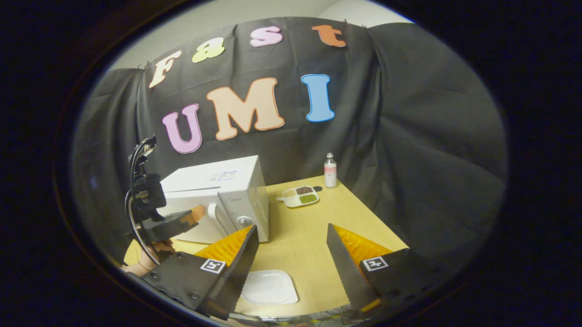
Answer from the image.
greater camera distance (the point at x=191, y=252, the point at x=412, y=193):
The point at x=412, y=193
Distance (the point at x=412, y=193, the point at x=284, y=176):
76.3 centimeters
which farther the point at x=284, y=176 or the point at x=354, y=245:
The point at x=284, y=176
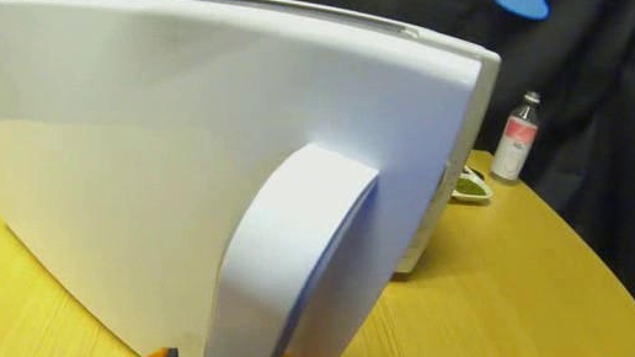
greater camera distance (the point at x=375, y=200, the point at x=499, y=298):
The point at x=499, y=298
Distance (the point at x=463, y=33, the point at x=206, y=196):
70.9 centimeters
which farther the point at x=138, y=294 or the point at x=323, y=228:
The point at x=138, y=294
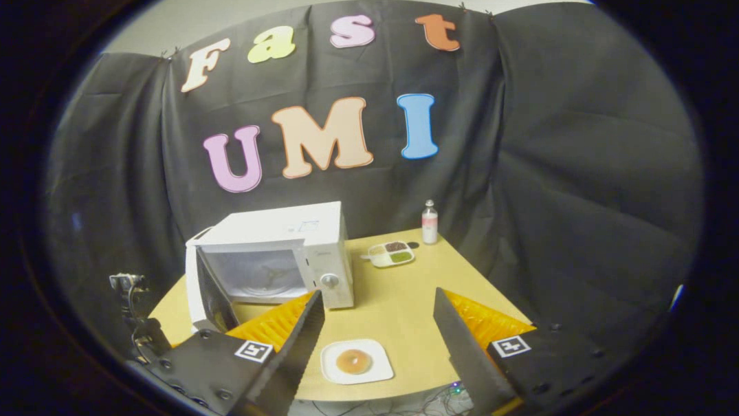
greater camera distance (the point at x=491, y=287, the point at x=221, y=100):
The point at x=221, y=100
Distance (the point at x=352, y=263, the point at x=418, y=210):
39.9 centimeters
